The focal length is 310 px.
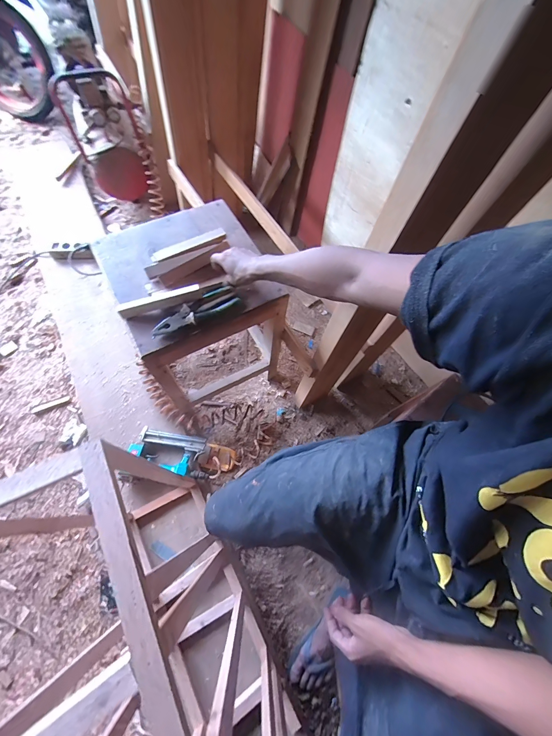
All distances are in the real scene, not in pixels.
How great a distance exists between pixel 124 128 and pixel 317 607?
6.154 ft

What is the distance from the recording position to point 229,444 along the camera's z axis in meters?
1.04

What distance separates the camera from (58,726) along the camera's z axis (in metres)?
0.25

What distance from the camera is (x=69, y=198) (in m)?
1.40

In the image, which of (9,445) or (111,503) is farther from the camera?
(9,445)

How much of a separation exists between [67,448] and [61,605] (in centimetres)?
43.3

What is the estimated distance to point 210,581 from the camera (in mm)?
851

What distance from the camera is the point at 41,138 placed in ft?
5.46

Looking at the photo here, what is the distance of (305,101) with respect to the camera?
1035mm

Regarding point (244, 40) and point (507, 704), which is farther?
point (244, 40)

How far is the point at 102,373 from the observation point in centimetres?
107.3

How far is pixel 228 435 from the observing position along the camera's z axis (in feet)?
3.44

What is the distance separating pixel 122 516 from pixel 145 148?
1439mm

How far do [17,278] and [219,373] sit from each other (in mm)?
960

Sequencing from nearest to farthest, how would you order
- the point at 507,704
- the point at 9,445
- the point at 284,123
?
the point at 507,704 → the point at 9,445 → the point at 284,123

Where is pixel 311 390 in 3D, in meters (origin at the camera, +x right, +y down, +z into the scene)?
(0.109, 0.070, 0.935)

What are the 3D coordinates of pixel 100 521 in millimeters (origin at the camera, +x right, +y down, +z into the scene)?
(-176, 154, 306)

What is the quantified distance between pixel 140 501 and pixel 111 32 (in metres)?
2.01

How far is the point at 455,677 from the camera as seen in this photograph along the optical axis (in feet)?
1.21

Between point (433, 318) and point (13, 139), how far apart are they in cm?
241.6

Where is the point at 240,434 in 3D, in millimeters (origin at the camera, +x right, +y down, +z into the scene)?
(-123, 228, 1053)

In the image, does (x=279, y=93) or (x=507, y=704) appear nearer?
(x=507, y=704)

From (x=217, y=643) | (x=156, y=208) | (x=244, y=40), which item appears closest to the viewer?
(x=217, y=643)
